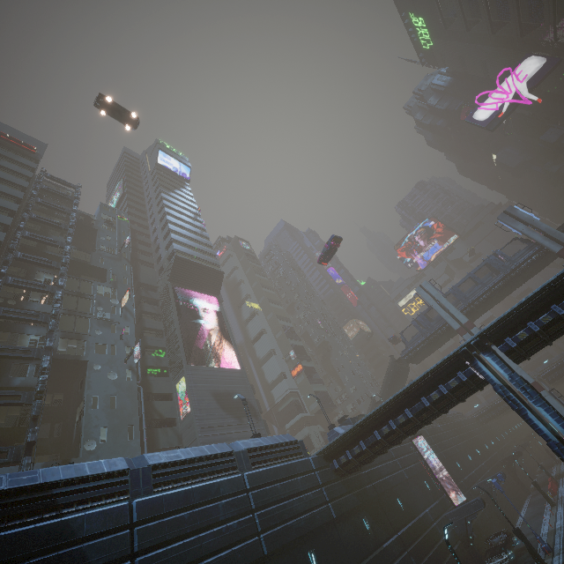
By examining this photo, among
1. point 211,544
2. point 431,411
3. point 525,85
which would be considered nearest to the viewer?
point 211,544

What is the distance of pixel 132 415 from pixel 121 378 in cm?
407

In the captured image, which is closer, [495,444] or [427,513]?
[427,513]

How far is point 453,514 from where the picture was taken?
24.9 meters

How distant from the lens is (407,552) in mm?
19547

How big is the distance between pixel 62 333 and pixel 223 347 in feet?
70.3

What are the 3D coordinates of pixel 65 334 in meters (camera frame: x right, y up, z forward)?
(-21.73, -5.27, 28.33)

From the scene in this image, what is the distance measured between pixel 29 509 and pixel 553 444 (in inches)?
870

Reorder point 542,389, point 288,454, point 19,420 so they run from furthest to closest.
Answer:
point 542,389 → point 19,420 → point 288,454

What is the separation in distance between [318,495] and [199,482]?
27.0 ft

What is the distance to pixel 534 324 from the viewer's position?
1486 cm

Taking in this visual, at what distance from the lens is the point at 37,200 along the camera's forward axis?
36.8 metres

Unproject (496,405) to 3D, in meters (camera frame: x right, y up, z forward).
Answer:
(40.28, -23.24, 52.94)

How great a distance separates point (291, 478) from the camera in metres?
18.0

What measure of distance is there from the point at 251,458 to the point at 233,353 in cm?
2478

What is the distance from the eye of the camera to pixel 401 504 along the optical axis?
899 inches

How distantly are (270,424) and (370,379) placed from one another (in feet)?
97.2

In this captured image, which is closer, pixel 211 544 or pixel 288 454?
pixel 211 544

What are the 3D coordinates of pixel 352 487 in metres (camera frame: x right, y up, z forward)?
(5.08, -14.92, 20.45)

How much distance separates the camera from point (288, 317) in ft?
244

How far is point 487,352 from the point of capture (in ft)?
52.5

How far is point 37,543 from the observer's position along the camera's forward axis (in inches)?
369

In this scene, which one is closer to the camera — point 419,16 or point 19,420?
point 19,420
